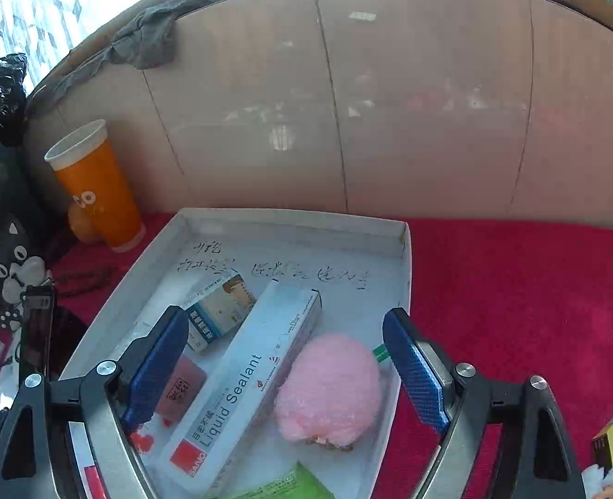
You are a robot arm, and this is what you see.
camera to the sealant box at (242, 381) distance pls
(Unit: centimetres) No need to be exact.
17 cm

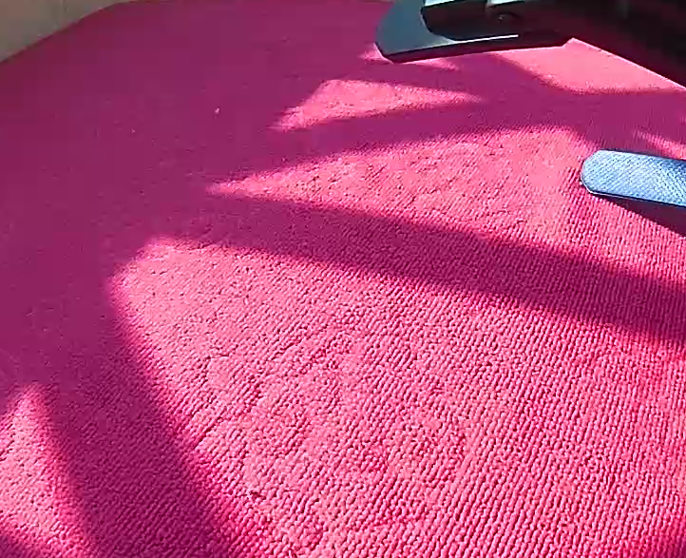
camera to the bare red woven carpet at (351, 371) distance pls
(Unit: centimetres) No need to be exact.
15 cm

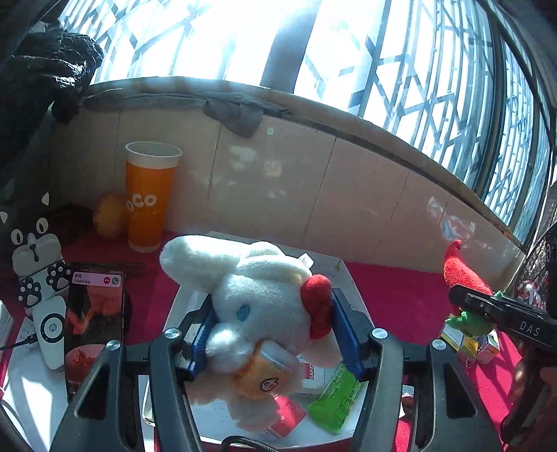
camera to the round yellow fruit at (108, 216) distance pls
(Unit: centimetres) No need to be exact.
26 cm

